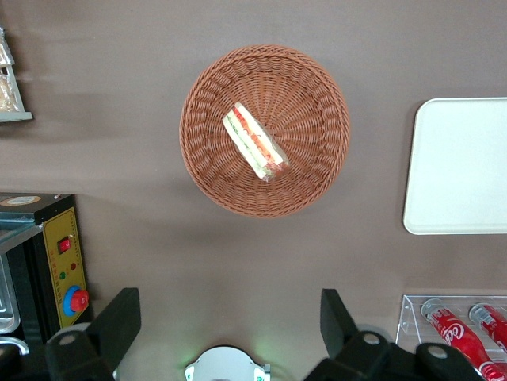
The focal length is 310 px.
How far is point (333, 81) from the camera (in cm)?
49.9
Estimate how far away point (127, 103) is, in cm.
56.8
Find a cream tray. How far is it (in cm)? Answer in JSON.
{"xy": [459, 167], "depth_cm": 59.2}
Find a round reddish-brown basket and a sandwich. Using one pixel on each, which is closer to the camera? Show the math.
Round reddish-brown basket: at (207, 167), depth: about 57.6 cm
Sandwich: at (253, 142), depth: about 49.2 cm
Depths: 49.2 < 57.6
Answer: sandwich
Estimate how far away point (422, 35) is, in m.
0.53
